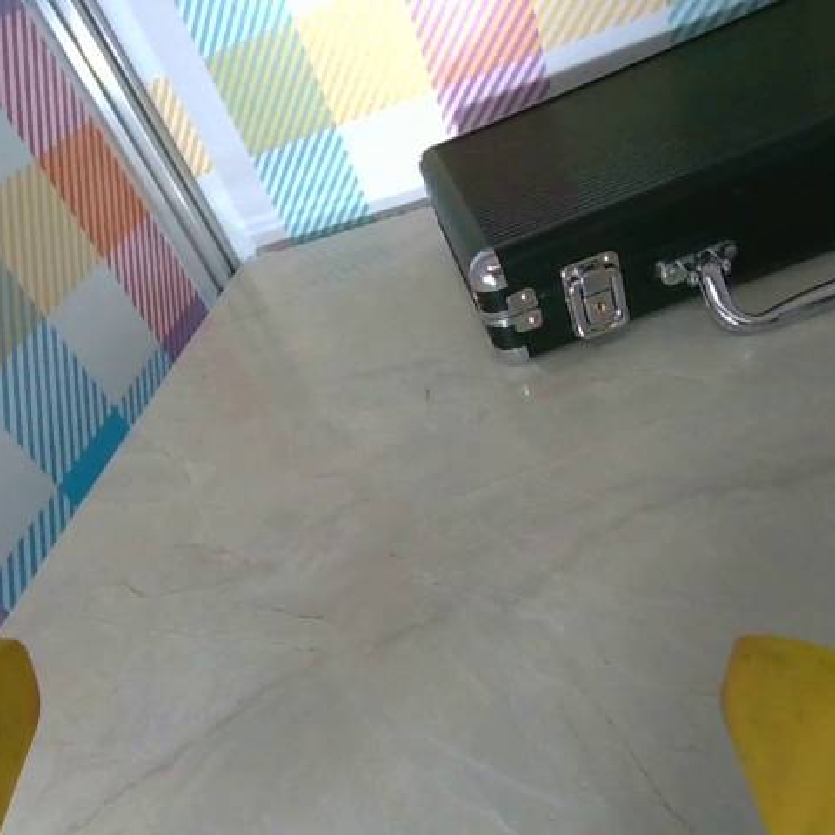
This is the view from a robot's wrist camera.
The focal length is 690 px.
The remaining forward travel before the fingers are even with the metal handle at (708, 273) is 24.0 centimetres.
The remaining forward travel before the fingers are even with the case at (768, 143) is 25.5 centimetres.
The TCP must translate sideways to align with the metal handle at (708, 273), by 15.4 centimetres to the right.
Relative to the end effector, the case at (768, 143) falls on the right.
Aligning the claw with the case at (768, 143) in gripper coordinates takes 17.5 centimetres to the right and 5.1 centimetres up.
